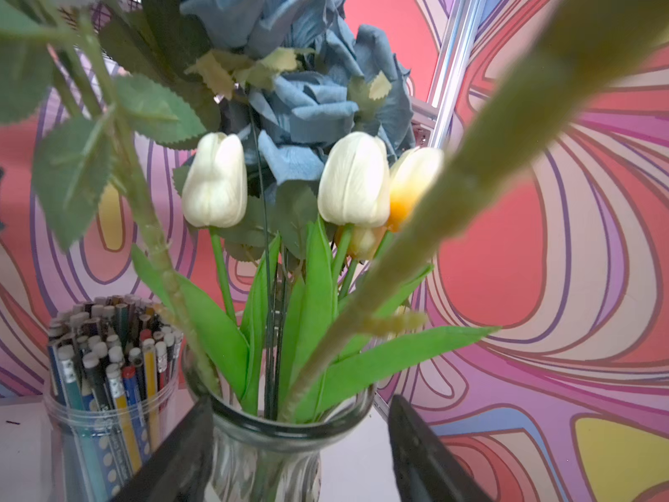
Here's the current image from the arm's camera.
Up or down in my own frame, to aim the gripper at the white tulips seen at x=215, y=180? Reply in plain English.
In the gripper frame, the vertical direction toward the white tulips seen at x=215, y=180 is up.
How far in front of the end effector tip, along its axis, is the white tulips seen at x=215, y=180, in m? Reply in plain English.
Only counting the approach direction, the white tulips seen at x=215, y=180 is forward of the fingertip plane by 0.069 metres.
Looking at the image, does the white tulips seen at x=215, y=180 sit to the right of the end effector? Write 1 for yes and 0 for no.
0
